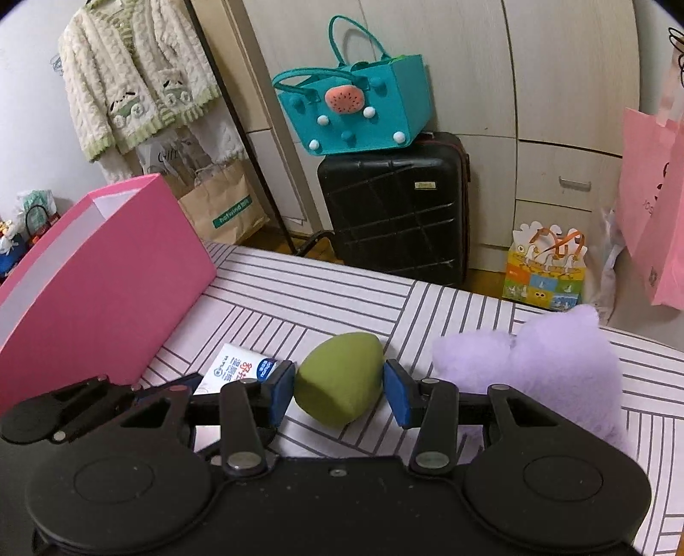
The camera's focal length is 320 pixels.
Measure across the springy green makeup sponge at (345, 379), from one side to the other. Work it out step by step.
Physical size ≈ 3.6 cm
Opposite edges: (314, 349), (371, 404)
Size in the image = √((371 − 314)² + (404 − 349)²) = 79 px
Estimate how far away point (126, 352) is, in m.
0.202
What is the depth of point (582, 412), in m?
0.098
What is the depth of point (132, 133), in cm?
78.0
